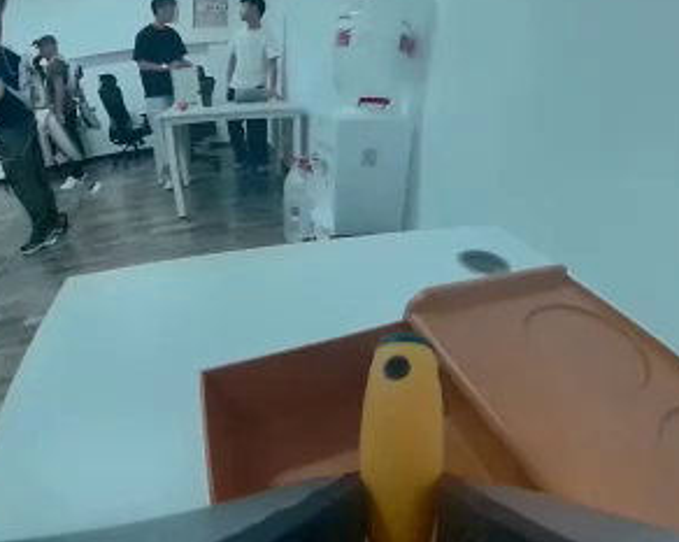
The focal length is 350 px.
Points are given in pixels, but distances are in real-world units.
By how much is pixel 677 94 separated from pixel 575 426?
60.4 centimetres

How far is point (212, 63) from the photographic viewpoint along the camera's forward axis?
410.9 centimetres

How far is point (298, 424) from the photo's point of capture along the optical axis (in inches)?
8.21

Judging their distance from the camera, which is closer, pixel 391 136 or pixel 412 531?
pixel 412 531

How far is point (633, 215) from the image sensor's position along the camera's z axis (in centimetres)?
49.0

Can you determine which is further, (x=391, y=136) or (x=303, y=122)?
(x=303, y=122)

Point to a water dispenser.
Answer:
(368,133)

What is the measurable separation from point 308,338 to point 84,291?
0.270 meters

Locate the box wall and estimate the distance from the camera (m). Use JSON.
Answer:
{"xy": [275, 403], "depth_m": 0.203}

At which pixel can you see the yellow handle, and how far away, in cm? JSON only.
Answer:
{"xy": [401, 447], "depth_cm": 9.9}

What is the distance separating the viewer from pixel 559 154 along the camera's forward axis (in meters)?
0.634

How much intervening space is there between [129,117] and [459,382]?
4596 mm

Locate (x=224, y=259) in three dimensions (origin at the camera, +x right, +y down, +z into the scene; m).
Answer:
(-0.137, -0.015, 0.421)

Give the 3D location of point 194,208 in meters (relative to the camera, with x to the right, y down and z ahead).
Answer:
(-1.139, -0.493, 2.737)

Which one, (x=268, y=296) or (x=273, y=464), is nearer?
(x=273, y=464)

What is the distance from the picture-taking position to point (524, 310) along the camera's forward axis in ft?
0.666

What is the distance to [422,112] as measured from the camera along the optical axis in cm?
112.3

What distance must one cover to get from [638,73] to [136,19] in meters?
5.001

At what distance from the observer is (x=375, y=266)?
41.1 cm

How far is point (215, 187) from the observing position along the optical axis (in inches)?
124.55
